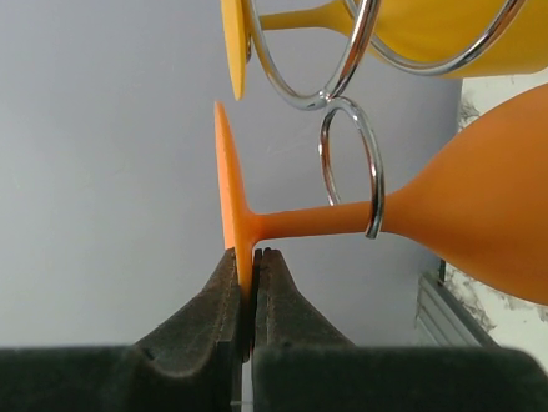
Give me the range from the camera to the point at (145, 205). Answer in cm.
It's 59.5 centimeters away.
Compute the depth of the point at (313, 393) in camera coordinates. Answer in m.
Estimated at 0.032 meters.
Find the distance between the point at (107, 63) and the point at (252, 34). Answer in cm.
It's about 36.1 centimeters.
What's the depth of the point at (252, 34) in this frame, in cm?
Maybe 21.9 centimeters.
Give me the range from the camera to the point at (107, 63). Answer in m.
Its depth is about 0.528 meters.
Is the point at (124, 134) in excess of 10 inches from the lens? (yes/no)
yes
